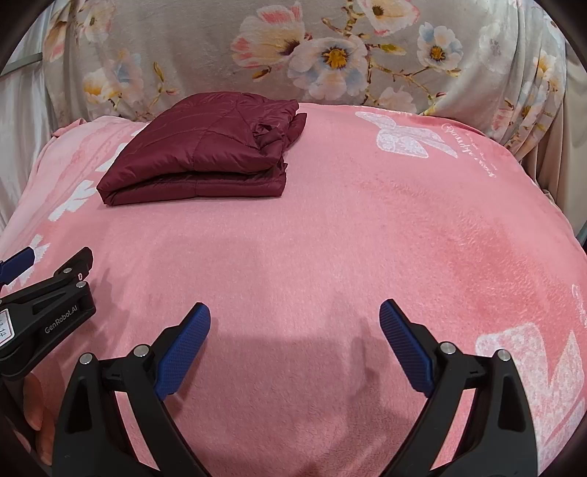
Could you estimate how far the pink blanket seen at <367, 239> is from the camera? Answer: 0.19m
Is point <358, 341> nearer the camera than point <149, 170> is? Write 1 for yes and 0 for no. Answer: 1
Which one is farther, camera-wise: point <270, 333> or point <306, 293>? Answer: Point <306, 293>
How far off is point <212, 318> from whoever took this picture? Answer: 0.13m
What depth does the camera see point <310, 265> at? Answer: 0.17m
